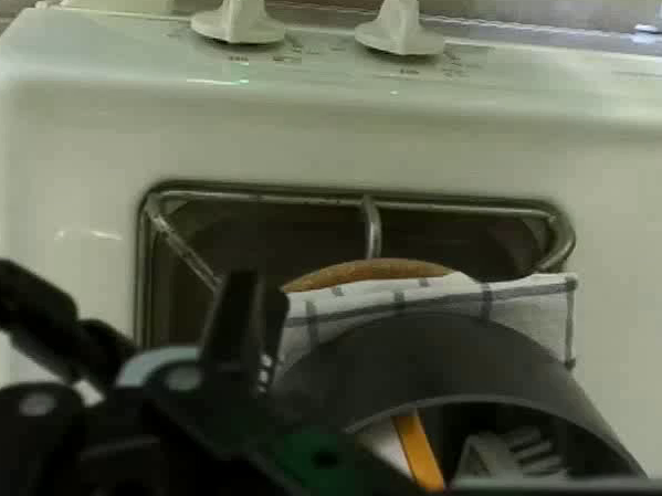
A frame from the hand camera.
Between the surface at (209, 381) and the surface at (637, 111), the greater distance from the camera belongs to the surface at (637, 111).
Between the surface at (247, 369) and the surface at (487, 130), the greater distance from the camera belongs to the surface at (487, 130).
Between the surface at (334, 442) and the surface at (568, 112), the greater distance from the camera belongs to the surface at (568, 112).
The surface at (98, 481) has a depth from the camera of eleven centimetres.
